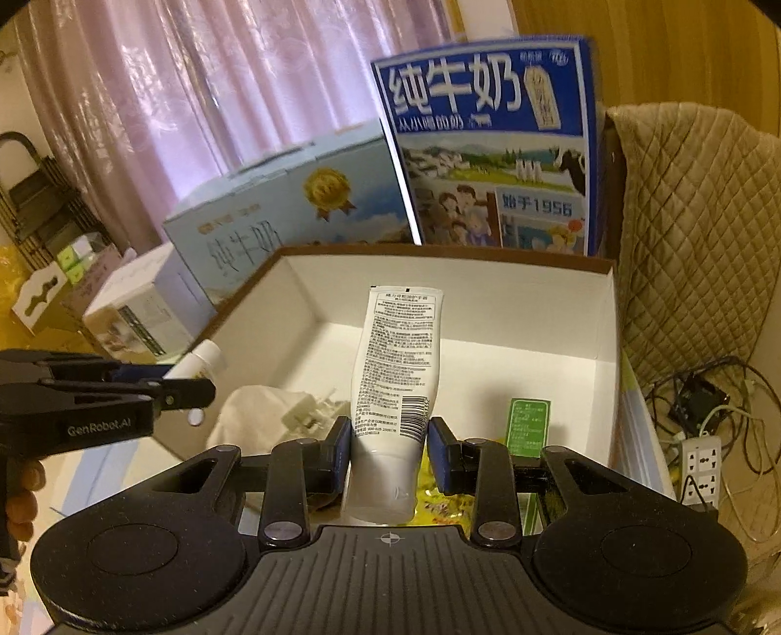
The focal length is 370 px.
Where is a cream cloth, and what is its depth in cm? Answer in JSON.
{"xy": [254, 411], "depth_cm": 32.4}
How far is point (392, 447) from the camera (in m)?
0.134
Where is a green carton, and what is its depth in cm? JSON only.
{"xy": [527, 425], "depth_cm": 23.4}
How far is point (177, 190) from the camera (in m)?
1.286
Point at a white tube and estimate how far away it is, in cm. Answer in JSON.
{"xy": [396, 391], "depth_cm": 15.1}
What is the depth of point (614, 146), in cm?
33.0
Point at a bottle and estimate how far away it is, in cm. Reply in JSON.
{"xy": [198, 362], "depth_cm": 21.2}
